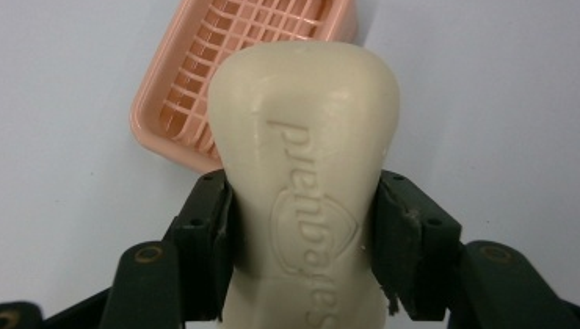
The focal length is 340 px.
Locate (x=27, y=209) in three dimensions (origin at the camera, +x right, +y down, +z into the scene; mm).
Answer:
(-170, 29, 209)

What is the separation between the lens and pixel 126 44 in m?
0.220

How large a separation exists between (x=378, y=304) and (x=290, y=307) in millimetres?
26

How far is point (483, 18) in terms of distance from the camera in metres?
0.183

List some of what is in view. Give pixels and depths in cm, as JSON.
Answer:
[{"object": "dish", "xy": [242, 27], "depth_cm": 18.9}]

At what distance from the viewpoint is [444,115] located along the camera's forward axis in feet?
0.577

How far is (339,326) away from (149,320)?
0.051 metres

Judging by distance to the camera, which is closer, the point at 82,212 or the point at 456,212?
the point at 456,212

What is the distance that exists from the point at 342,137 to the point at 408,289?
0.119 ft

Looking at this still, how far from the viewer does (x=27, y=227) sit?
0.206m

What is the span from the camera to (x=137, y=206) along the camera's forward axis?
19.6 cm

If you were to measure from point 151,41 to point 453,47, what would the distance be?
180 millimetres

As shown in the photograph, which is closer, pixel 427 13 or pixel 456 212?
pixel 456 212

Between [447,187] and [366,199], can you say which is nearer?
[366,199]

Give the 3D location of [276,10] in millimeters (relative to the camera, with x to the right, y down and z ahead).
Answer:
(-7, -84, 185)

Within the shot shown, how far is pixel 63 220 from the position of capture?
20.3cm

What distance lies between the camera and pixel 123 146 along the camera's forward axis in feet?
0.675

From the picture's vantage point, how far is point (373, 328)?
92 millimetres
